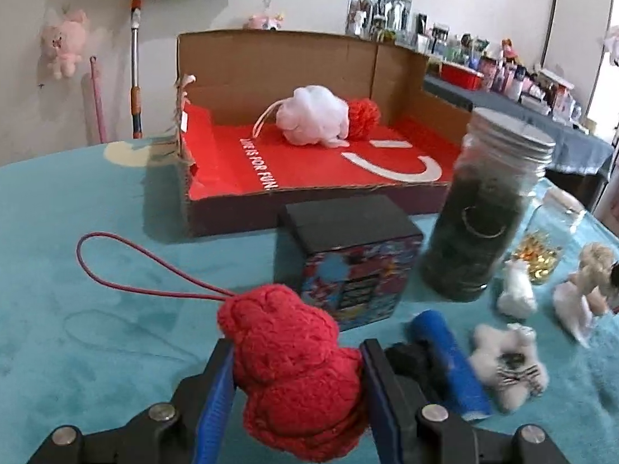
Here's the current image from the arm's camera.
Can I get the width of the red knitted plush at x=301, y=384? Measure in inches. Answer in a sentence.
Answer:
Width-wise, the red knitted plush at x=301, y=384 comes in at 1.6 inches.
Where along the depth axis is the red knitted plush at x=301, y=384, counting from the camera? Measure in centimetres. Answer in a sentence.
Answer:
The red knitted plush at x=301, y=384 sits 9.7 centimetres from the camera.
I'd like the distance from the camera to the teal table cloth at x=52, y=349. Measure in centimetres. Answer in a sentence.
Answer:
In camera coordinates, the teal table cloth at x=52, y=349 has a depth of 16.2 centimetres.
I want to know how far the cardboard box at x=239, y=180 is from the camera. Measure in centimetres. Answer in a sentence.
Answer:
The camera is separated from the cardboard box at x=239, y=180 by 32.2 centimetres.
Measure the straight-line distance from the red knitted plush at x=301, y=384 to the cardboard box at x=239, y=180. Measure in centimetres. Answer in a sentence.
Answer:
The distance separating the red knitted plush at x=301, y=384 and the cardboard box at x=239, y=180 is roughly 26.0 centimetres.
